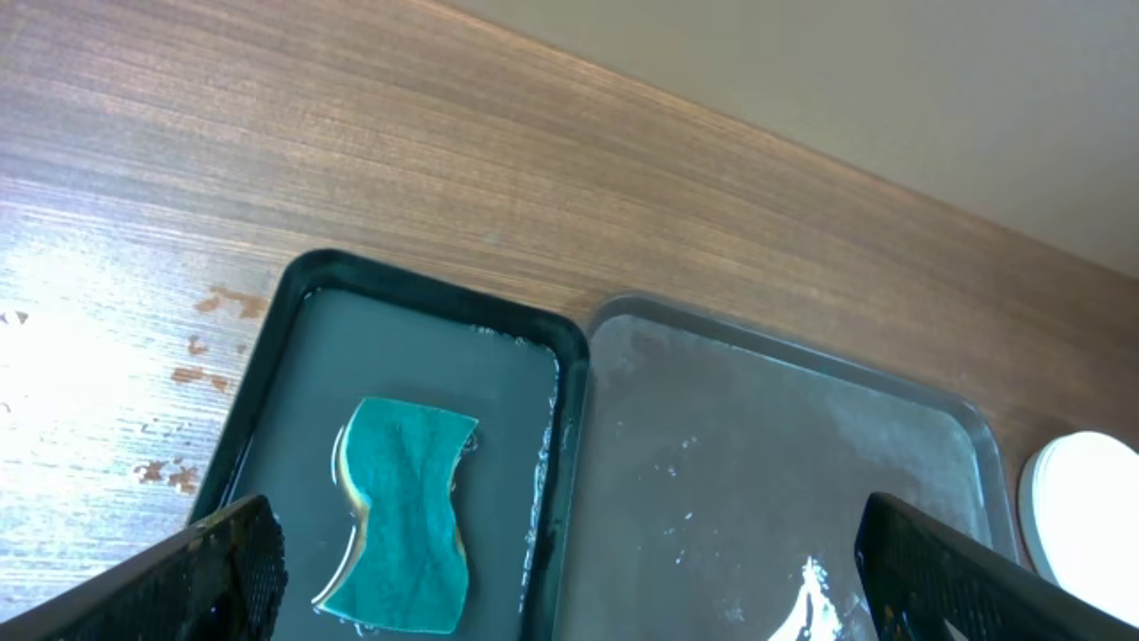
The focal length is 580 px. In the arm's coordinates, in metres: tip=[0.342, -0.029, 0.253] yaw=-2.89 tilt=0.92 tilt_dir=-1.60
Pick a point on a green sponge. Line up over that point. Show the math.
Green sponge: pixel (397, 588)
Where the gripper would land: (410, 556)
Offset right in the image ≈ -0.005 m
Offset up in the image ≈ -0.015 m
Image right, in the arm's axes = (cos(yaw), sin(yaw)) = (cos(-2.89), sin(-2.89)) = (-0.969, -0.249)
Image up, in the arm's axes = (-sin(yaw), cos(yaw)) = (0.249, -0.969)
Move = offset right × image right + offset up × image up = -0.005 × (-0.969, -0.249) + (-0.015) × (0.249, -0.969) = (0.001, 0.016) m
New position = tip + move = (0.342, -0.029) + (0.001, 0.016) = (0.343, -0.013) m
Distance to move = √(0.001² + 0.016²) = 0.016 m
Already lined up (within 0.02 m)? 0.016 < 0.02, so yes
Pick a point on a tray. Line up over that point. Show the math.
Tray: pixel (750, 435)
Where the gripper would land: (410, 556)
Offset right in the image ≈ 0.245 m
Offset up in the image ≈ 0.090 m
Image right, in the arm's axes = (cos(yaw), sin(yaw)) = (cos(-2.89), sin(-2.89)) = (-0.969, -0.249)
Image up, in the arm's axes = (-sin(yaw), cos(yaw)) = (0.249, -0.969)
Move = offset right × image right + offset up × image up = 0.245 × (-0.969, -0.249) + 0.090 × (0.249, -0.969) = (-0.215, -0.148) m
New position = tip + move = (0.342, -0.029) + (-0.215, -0.148) = (0.127, -0.177) m
Distance to move = √((-0.215)² + (-0.148)²) = 0.261 m
Already lined up (within 0.02 m)? 0.261 ≥ 0.02, so no
